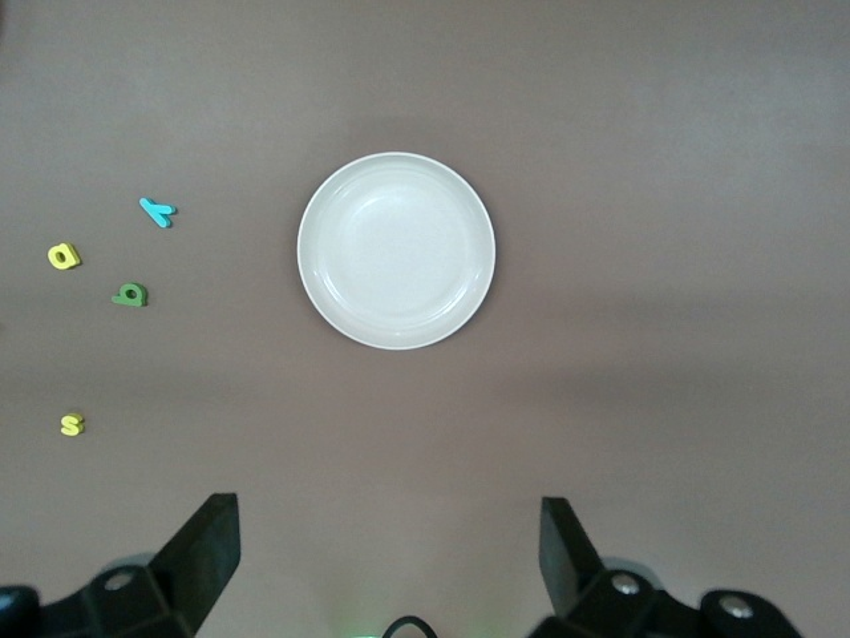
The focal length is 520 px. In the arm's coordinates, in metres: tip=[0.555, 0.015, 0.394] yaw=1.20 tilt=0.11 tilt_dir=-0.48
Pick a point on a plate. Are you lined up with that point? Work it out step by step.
Plate: pixel (396, 242)
Spot straight below the gripper: (418, 293)
Offset right in the picture ≈ -0.022 m
Offset up in the picture ≈ 0.055 m
Picture right, in the arm's axes = (cos(yaw), sin(yaw)) = (cos(1.20), sin(1.20)) = (0.362, 0.932)
Picture up, in the arm's axes = (-sin(yaw), cos(yaw)) = (-0.932, 0.362)
Move = offset right × picture right + offset up × picture up = -0.022 × (0.362, 0.932) + 0.055 × (-0.932, 0.362) = (-0.059, -0.001) m
Goal = tip + move = (0.555, 0.015) + (-0.059, -0.001) = (0.496, 0.014) m
Distance to move = √((-0.059)² + (-0.001)²) = 0.059 m
Lined up (within 0.02 m)? 0.059 ≥ 0.02, so no
